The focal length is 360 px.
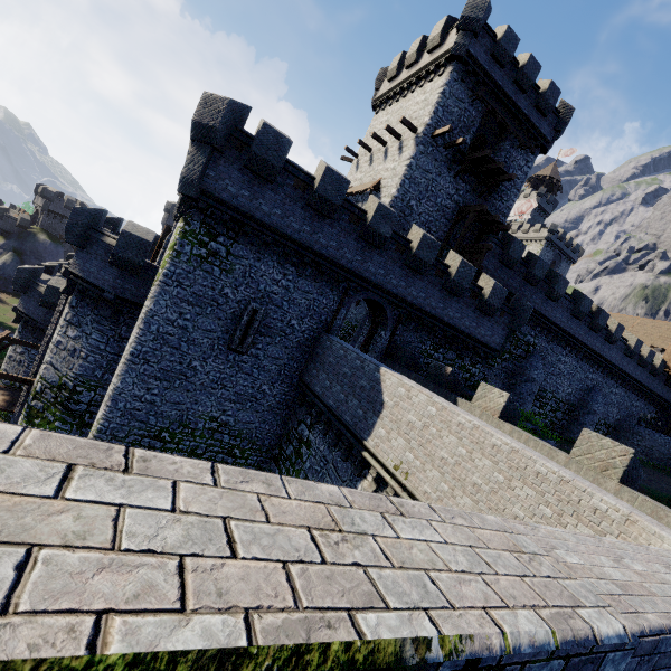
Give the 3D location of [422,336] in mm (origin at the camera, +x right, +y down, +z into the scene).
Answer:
(5048, 43, 21075)

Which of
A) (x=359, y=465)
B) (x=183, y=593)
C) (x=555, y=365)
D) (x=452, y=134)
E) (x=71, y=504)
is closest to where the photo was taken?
(x=183, y=593)

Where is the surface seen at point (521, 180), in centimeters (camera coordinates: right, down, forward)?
(1402, -1168, 2743)

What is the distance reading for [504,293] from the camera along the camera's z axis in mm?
21662

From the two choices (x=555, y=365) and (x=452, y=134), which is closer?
(x=452, y=134)

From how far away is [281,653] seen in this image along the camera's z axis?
0.98 meters

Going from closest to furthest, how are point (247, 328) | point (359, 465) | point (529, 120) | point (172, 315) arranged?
point (359, 465), point (172, 315), point (247, 328), point (529, 120)

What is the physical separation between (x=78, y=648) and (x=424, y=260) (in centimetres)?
1918

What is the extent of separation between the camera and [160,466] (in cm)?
151

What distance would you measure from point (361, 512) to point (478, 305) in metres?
21.4

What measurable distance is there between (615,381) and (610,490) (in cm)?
3352

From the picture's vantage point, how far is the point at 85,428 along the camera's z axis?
18.6m

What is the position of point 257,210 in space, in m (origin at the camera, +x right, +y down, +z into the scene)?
(-3.31, -5.28, 15.14)

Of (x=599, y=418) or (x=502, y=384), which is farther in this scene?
(x=599, y=418)

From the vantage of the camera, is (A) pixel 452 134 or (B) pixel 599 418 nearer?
(A) pixel 452 134

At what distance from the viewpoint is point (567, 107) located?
26745mm

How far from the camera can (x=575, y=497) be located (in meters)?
6.81

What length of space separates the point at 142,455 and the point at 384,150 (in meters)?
29.5

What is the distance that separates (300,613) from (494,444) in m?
8.46

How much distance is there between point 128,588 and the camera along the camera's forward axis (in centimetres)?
94

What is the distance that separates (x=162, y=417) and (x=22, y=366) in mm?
19636

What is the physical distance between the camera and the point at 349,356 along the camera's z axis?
1503 centimetres

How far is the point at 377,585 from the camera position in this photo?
141 cm
